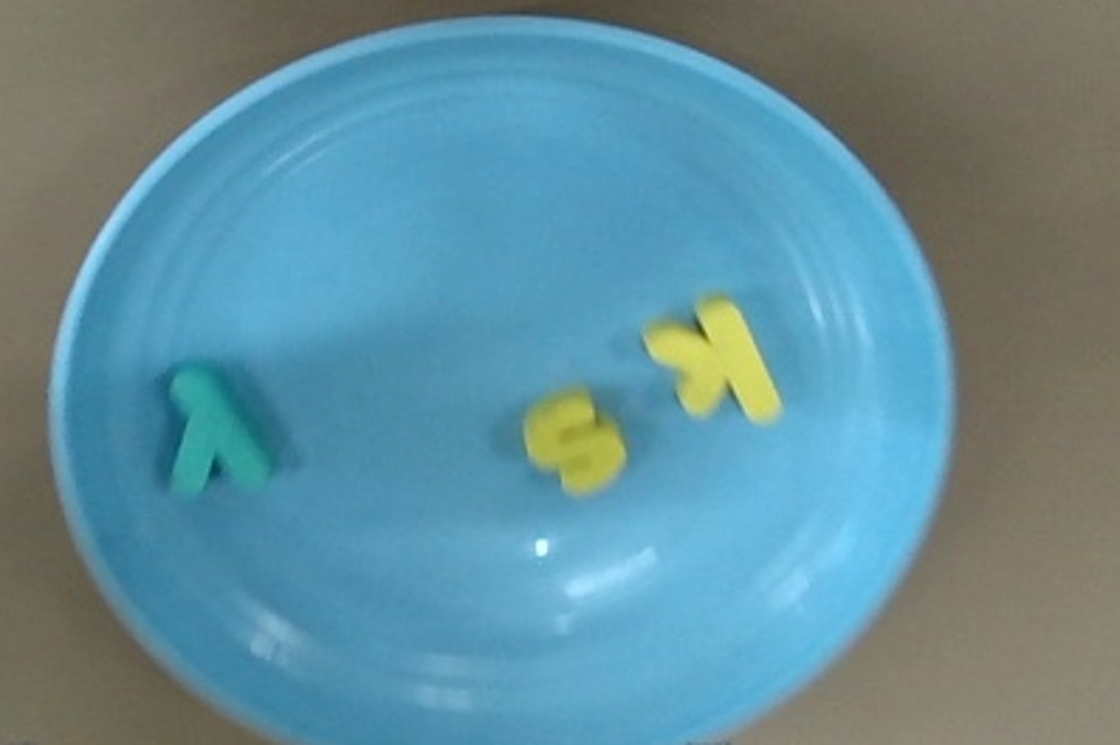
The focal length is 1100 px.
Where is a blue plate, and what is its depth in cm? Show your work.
Location: (452, 204)
Edges: (49, 402), (952, 402)
Apparent span = 952 - 49 = 903 px
True span: about 19.3 cm
Depth = focal length * true span / apparent span = 1100 * 19.3 / 903 = 23.5 cm
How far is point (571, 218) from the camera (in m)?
0.238
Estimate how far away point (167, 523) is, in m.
0.261
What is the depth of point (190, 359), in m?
0.248
